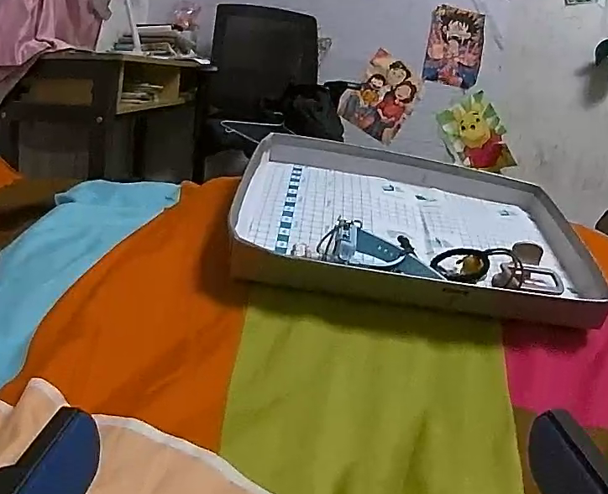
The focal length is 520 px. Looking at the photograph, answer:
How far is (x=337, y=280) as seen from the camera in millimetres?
404

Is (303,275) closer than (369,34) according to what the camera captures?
Yes

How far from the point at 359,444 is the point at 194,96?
5.867 feet

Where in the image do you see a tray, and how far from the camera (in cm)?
[500,308], 41.1 cm

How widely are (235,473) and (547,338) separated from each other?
0.985ft

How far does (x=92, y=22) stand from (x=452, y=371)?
1703 mm

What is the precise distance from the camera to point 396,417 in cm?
34.7

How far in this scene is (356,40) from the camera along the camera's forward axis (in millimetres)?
2194

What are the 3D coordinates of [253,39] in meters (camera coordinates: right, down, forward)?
(-0.212, -0.860, 2.016)

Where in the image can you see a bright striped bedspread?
[365, 437]

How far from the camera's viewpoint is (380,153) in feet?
2.017

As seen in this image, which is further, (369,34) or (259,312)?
(369,34)

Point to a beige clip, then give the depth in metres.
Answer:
[533,277], 0.433 metres

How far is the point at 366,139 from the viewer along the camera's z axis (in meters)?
2.330

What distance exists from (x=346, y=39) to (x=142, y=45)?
90.9 centimetres

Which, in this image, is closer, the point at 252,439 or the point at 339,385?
the point at 252,439

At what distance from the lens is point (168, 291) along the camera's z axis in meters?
0.401

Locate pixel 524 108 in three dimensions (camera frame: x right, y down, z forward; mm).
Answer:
(1033, -658, 2224)

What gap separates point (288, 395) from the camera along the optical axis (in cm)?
34.3

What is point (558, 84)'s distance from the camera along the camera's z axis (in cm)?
217.3
